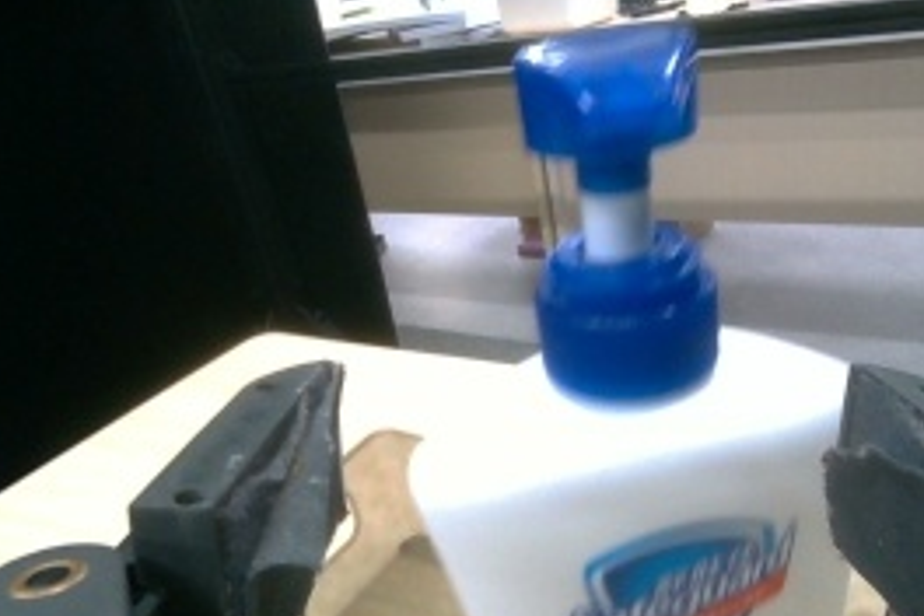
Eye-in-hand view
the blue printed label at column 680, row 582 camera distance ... 16 centimetres
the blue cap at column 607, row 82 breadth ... 3 centimetres
